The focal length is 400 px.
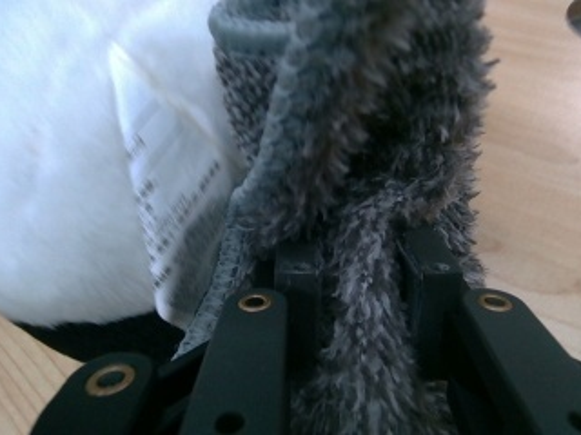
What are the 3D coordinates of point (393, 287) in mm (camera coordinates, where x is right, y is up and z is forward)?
(21, -15, 81)

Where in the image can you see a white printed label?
[162,198]

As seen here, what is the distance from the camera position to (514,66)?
20.7cm

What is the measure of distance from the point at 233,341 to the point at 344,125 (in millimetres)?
46

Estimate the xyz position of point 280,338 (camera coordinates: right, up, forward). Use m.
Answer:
(-0.001, -0.019, 0.062)

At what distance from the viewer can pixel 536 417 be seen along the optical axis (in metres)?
0.044

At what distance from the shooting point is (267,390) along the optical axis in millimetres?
52

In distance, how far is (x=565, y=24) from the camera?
0.212 m

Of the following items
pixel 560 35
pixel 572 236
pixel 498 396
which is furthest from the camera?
pixel 560 35

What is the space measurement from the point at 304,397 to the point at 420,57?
7.2cm

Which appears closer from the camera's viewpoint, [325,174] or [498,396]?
[498,396]

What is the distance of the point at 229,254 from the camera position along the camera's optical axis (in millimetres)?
93

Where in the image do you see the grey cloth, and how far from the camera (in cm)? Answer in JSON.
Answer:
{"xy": [362, 136], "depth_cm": 8.4}

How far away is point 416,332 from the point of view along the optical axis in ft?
0.247

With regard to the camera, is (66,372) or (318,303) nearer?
(318,303)

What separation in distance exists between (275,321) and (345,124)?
0.041 metres

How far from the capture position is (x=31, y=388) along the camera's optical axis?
0.597ft

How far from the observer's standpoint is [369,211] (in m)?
0.086

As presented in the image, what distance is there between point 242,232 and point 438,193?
0.047 meters
